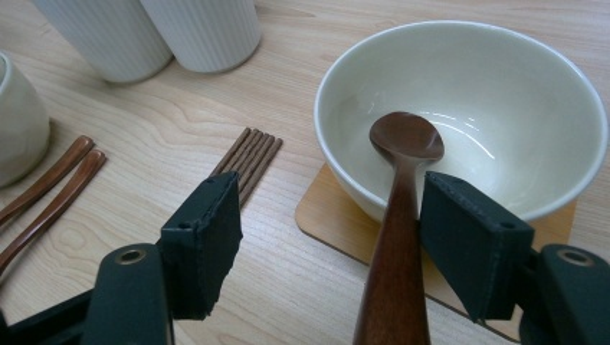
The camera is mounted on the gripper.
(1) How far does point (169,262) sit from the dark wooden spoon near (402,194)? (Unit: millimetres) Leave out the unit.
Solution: 69
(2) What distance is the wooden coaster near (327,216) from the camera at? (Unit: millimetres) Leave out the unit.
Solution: 192
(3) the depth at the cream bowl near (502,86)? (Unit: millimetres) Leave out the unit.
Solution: 170
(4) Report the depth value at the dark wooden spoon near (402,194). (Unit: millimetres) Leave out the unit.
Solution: 99
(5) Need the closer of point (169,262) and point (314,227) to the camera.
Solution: point (169,262)
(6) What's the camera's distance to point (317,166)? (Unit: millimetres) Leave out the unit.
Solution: 217
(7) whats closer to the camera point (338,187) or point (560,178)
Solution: point (560,178)
